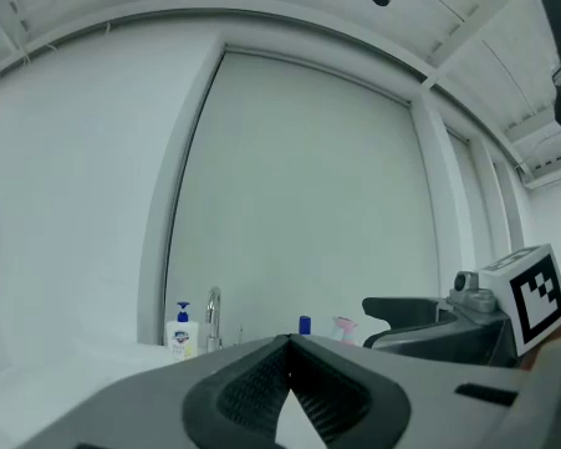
Q1. Given 1000 mm, is the pink spray bottle nearer the camera than that? Write 1 for yes and 0 for no. If something is missing from the image, reply null.
A1. 1

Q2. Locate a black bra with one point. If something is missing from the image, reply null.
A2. null

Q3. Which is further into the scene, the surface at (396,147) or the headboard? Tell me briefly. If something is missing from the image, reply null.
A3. null

